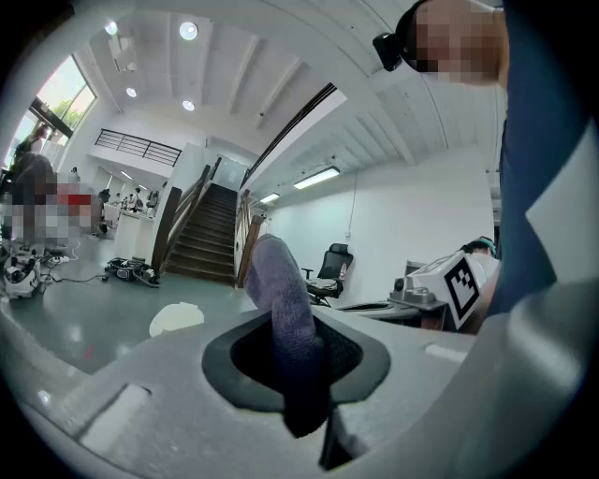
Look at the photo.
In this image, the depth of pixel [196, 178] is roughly 294.0 cm.
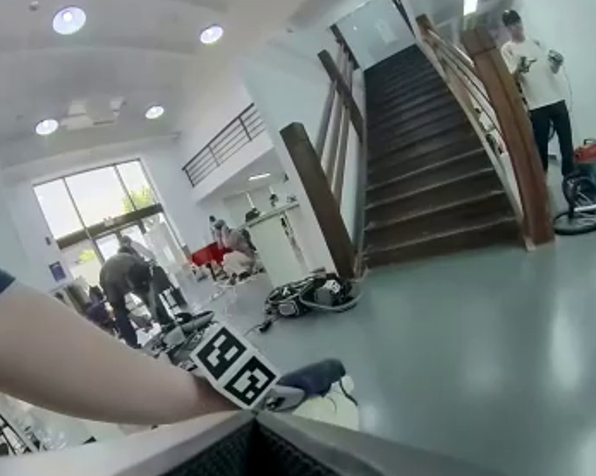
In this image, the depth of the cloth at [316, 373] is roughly 40.4 cm.
